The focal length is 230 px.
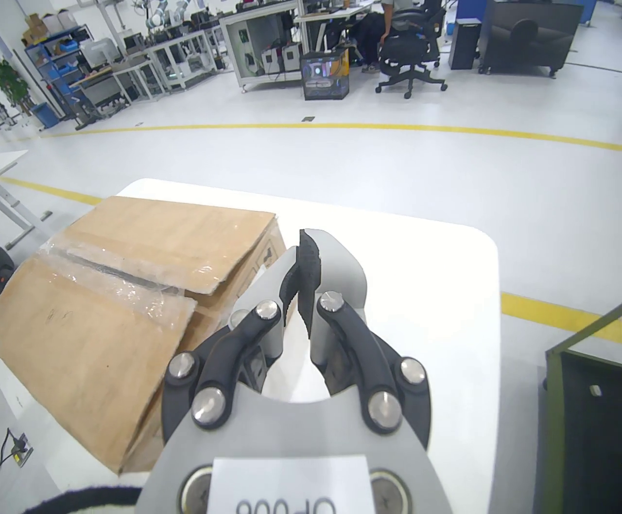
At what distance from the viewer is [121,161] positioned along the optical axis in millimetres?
2593

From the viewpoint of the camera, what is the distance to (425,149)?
1.60 meters

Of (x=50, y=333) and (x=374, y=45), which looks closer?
(x=50, y=333)

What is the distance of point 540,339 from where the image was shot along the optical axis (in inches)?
29.71

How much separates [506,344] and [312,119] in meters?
2.28

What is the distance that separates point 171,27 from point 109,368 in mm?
5973

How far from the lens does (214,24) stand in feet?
14.12

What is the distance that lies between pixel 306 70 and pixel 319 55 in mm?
194

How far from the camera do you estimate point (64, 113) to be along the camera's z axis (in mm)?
4783

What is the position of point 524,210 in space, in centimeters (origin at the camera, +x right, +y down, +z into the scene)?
(117.2, -21.6, 112.0)

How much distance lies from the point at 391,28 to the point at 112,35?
533.2 centimetres

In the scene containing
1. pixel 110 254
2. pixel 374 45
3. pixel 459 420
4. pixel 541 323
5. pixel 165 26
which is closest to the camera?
pixel 459 420

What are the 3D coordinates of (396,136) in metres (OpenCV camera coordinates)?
(0.767, -0.908, 1.786)

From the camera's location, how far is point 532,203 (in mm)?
1136

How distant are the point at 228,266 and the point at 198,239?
6.3 centimetres

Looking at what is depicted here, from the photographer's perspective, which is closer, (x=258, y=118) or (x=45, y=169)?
(x=258, y=118)

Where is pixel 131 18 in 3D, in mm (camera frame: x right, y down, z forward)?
(-3210, -4505, 4066)

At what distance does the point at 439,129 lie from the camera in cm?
173.5

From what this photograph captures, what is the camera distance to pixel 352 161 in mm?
1673

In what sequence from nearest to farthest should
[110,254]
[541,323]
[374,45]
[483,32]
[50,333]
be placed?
[50,333] → [110,254] → [541,323] → [483,32] → [374,45]

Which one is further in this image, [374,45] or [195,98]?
[195,98]

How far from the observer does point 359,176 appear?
1.54 meters

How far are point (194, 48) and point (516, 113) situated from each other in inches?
219.32
